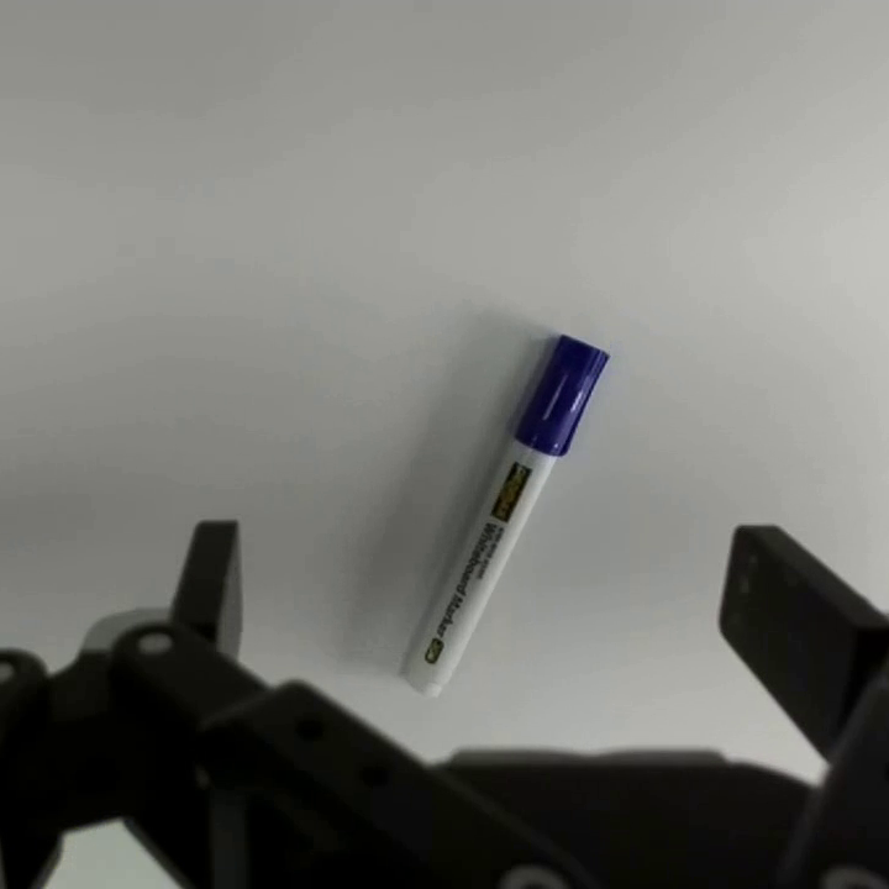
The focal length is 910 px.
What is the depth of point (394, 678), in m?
0.329
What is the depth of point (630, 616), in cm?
33.6
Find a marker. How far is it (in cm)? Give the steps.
Pixel: (552, 415)
Edge pixels: (418, 689), (586, 344)
Apparent size = √((586 - 418)² + (689 - 344)²) = 384 px
True size ≈ 13.2 cm
Depth = focal length × true size / apparent size = 910 × 13.2 / 384 = 31.3 cm
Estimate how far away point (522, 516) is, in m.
0.302
